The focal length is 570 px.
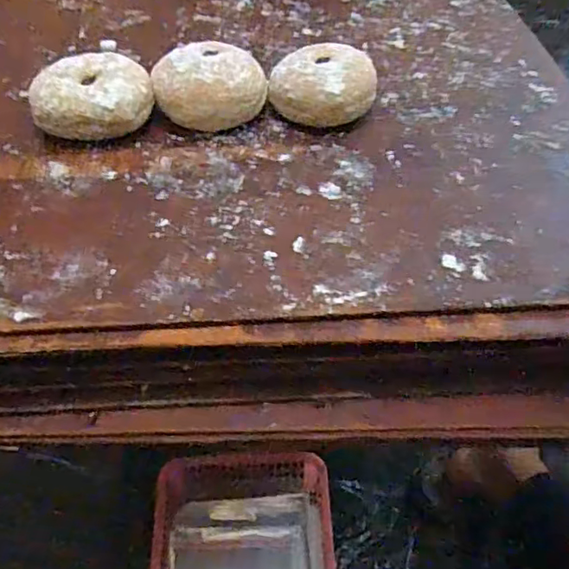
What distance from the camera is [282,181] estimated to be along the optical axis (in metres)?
0.414

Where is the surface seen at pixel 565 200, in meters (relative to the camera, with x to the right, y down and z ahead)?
(0.201, -0.060, 0.408)

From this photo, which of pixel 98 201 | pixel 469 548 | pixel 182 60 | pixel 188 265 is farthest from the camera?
pixel 469 548

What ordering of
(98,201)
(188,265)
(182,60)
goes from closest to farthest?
1. (188,265)
2. (98,201)
3. (182,60)

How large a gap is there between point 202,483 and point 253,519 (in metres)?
0.071

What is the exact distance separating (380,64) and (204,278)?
303mm

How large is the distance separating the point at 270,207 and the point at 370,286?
9.5cm

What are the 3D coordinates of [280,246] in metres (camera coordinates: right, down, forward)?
(-0.003, -0.024, 0.370)

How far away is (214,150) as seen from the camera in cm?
43.6

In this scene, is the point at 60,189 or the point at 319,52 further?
the point at 319,52

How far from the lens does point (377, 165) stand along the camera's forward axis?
0.429 meters

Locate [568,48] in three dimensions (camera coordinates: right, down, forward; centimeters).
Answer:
(85.9, -71.2, 172.2)

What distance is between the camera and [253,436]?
365mm

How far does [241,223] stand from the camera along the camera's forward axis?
38.3 centimetres

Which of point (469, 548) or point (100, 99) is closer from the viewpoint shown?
point (100, 99)

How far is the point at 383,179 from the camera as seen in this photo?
0.416 meters

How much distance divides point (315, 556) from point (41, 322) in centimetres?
45.1

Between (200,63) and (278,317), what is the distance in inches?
8.68

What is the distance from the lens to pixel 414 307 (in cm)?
34.2

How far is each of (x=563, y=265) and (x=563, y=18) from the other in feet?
5.572

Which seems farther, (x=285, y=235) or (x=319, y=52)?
(x=319, y=52)

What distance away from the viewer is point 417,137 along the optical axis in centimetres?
45.4

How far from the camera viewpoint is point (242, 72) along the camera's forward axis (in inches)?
17.14
